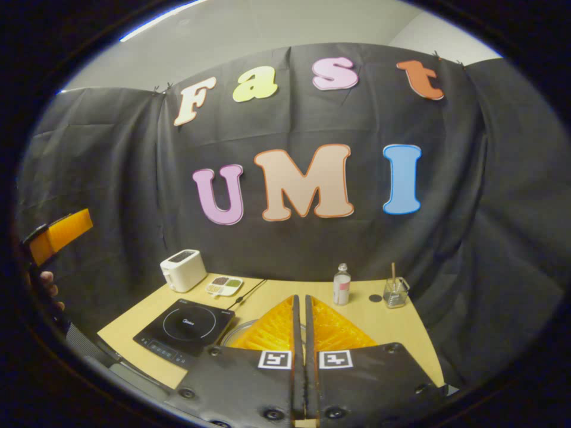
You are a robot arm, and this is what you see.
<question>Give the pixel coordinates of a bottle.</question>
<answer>(341, 285)</answer>
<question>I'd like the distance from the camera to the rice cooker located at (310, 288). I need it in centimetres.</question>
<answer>not found</answer>
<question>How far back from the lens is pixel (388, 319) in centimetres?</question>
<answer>49.6</answer>
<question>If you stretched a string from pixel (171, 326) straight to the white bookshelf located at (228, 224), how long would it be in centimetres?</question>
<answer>not visible</answer>
